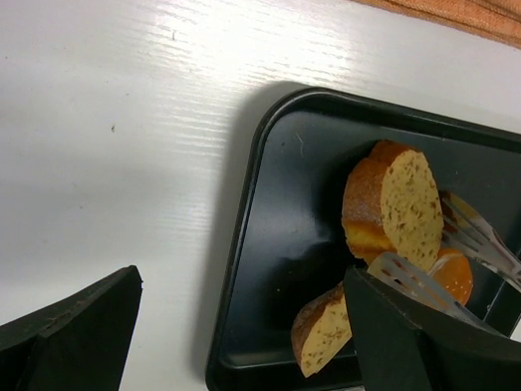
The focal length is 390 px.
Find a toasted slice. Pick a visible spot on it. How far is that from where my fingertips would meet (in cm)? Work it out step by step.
Where the fingertips would meet: pixel (241, 274), depth ≈ 14.9 cm
Toasted slice: pixel (320, 332), depth ≈ 27.8 cm
Forward = object depth − fingertip depth = 27.8 − 14.9 = 12.9 cm
Right of the fingertips ≈ 5.1 cm
Down from the fingertips ≈ 5.8 cm
Straight-line distance = √(forward² + right² + down²) = √(12.9² + 5.1² + 5.8²) = 15.0 cm
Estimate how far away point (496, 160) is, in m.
0.33
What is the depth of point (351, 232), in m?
0.27
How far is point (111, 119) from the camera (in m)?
0.21
